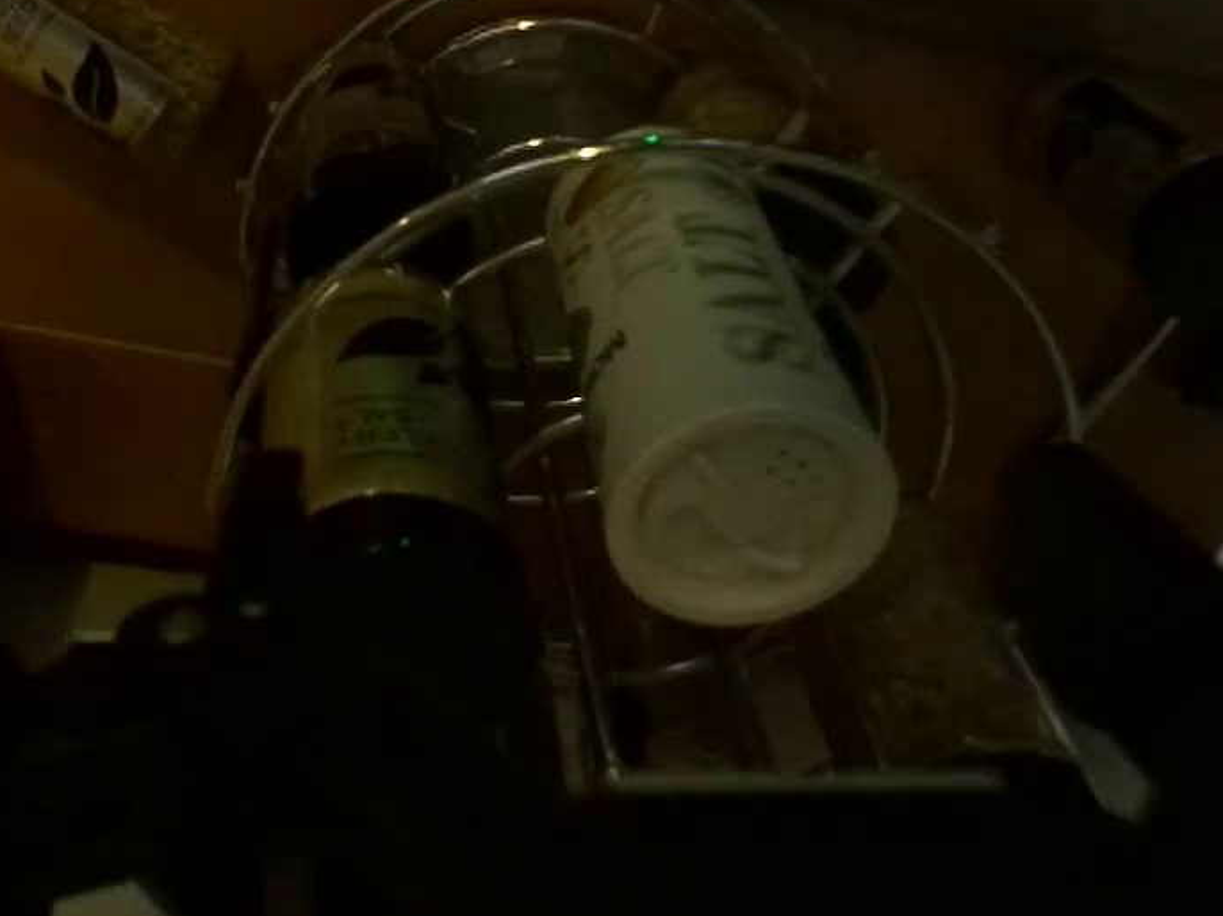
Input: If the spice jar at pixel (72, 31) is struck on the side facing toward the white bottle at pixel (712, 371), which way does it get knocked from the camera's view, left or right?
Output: left
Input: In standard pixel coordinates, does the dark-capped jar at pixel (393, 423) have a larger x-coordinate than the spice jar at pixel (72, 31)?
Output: yes
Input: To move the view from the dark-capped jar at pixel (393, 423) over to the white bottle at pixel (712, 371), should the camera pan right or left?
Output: right
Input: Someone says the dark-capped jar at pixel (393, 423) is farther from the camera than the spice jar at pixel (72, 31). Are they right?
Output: no
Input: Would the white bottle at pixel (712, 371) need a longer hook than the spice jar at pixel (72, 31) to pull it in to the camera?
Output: no
